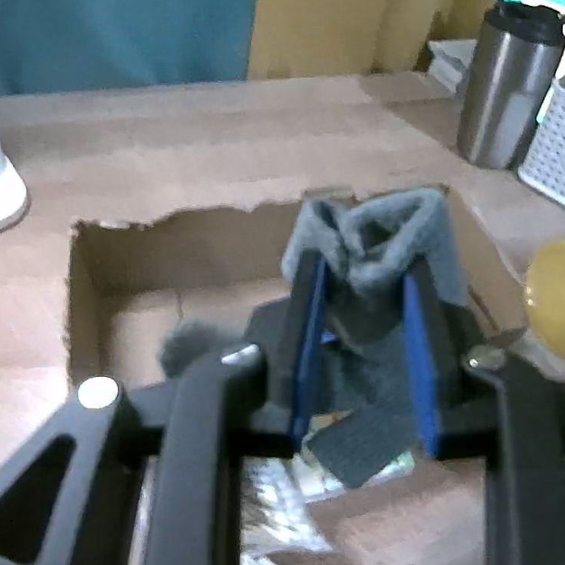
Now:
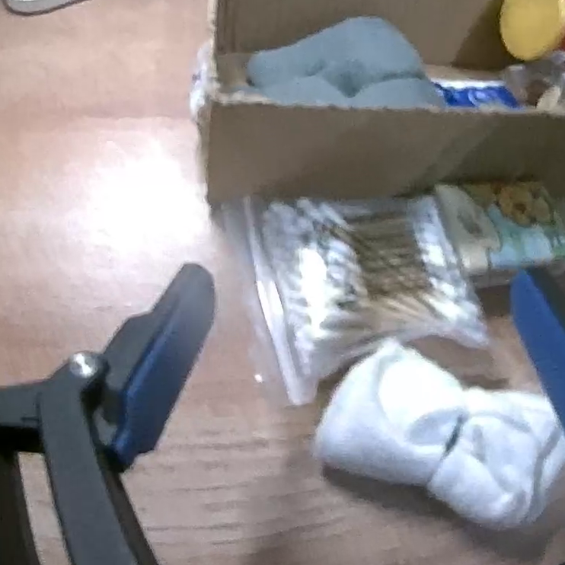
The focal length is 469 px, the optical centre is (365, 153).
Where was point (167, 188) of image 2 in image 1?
hidden
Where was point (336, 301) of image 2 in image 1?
hidden
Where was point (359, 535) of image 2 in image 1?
out of view
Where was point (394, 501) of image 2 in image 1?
out of view
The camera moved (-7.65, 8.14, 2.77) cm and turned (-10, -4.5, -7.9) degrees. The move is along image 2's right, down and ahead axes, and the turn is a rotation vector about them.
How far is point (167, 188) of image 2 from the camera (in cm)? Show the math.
Match in image 1: hidden, so can't triangulate
Estimated depth ≈ 19.7 cm
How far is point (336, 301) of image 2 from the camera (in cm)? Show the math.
Match in image 1: hidden, so can't triangulate
Estimated depth ≈ 15.2 cm
